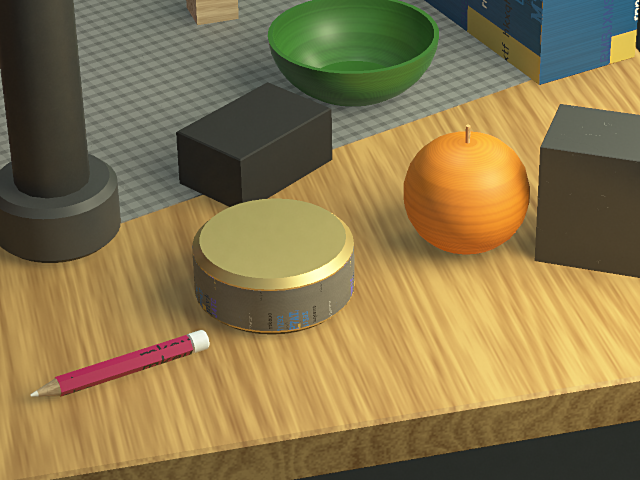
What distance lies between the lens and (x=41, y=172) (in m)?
1.071

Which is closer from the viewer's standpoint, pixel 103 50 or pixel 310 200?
pixel 310 200

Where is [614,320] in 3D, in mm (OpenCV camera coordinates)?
(153, 42, 1036)

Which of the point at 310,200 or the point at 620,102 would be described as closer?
the point at 310,200

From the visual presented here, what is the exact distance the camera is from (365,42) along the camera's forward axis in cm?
127.4

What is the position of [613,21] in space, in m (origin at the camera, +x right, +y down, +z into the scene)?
(0.185, -0.138, 1.254)

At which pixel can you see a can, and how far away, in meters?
[273, 266], 1.021 meters

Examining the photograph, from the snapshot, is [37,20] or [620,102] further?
[620,102]

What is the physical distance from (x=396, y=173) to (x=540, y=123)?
10.5cm

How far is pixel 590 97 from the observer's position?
123.6cm

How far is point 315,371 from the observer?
1.004m

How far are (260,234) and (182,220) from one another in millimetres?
91

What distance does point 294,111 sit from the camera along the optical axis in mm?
1153

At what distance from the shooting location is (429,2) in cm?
134.5

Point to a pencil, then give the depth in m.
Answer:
(125, 365), 0.998 m

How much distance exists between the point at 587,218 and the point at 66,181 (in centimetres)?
28.1

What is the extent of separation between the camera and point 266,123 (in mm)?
1142

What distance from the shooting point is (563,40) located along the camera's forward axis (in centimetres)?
124.1

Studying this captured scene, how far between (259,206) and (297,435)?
0.515 ft
